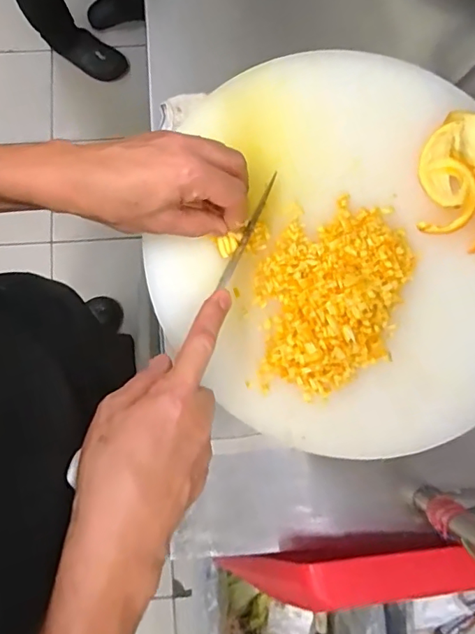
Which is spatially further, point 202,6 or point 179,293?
point 202,6

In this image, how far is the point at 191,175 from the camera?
335 millimetres

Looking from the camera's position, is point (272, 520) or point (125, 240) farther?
point (125, 240)

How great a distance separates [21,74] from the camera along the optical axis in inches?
54.66

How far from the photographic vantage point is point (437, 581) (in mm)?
520

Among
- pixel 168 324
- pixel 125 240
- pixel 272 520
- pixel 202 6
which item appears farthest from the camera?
pixel 125 240

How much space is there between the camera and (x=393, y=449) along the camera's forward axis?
0.444 m

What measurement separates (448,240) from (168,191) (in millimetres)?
265

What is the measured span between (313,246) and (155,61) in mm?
994

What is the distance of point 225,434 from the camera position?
1.753 feet

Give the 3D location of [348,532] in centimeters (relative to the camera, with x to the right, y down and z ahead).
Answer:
(10.5, 20.5, 55.1)

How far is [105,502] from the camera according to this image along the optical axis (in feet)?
1.010

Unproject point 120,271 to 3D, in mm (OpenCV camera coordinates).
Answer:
(-350, -142, 1415)

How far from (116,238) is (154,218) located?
42.11 inches

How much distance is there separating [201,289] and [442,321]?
214 mm

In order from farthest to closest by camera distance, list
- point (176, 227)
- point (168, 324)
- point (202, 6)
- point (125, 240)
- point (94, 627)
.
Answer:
1. point (125, 240)
2. point (202, 6)
3. point (168, 324)
4. point (176, 227)
5. point (94, 627)

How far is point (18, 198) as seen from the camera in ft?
1.108

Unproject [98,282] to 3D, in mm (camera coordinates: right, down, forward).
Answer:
(-418, -112, 1422)

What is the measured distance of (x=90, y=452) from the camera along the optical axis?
321 mm

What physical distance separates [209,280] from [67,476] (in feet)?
0.609

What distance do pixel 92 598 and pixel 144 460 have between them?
0.240 ft

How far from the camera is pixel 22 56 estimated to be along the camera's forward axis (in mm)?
1349

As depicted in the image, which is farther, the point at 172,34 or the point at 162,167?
the point at 172,34
